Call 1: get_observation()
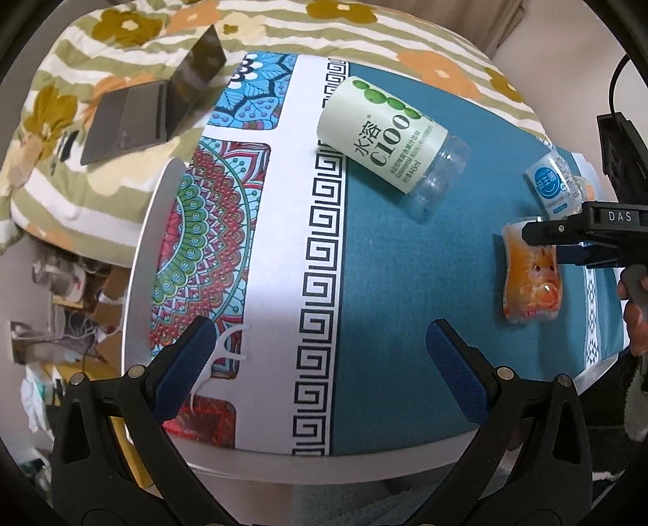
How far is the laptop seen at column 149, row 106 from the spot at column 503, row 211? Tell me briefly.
Approximately 0.705 meters.
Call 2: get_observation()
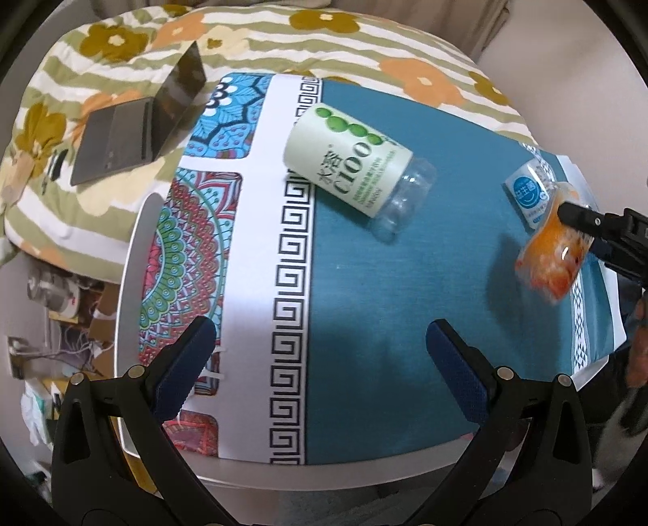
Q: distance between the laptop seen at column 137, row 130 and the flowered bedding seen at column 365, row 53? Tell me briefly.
Roughly 0.682 meters.
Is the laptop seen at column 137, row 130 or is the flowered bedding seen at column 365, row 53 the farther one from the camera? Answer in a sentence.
The flowered bedding is deeper.
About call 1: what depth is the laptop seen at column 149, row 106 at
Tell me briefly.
Looks like 0.416 meters.
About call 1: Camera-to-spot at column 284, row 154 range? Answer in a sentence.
It's roughly 0.193 meters from the lens.
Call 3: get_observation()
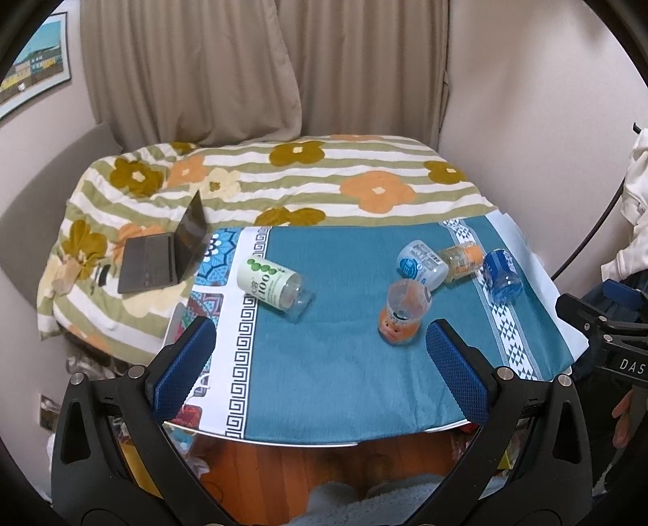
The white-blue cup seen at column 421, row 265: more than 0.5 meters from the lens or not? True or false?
False
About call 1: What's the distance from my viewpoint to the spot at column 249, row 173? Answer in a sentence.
That's 0.183 meters.
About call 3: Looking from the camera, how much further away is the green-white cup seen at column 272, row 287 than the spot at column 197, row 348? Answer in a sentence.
Depth difference is 0.259 meters.
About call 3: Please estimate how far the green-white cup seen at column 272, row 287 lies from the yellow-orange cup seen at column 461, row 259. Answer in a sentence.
The distance is about 0.311 meters.
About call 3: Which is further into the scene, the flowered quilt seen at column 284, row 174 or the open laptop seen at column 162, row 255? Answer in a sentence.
It would be the flowered quilt.
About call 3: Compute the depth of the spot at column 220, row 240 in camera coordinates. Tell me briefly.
Roughly 0.493 meters from the viewpoint.
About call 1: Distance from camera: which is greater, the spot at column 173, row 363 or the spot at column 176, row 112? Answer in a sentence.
That's the spot at column 176, row 112.
